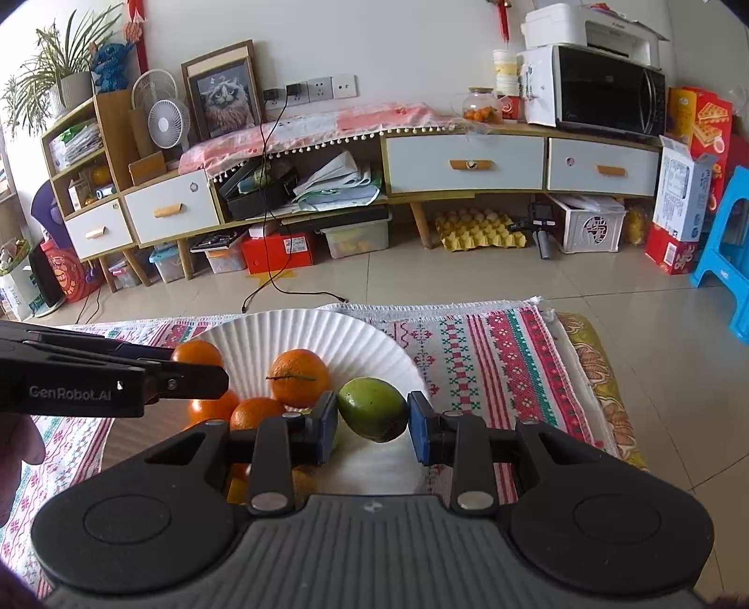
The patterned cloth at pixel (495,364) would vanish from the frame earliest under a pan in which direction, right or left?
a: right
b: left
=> b: left
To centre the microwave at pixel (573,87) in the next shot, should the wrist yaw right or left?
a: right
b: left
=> a: right
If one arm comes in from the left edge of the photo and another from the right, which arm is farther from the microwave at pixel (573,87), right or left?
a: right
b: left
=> b: left
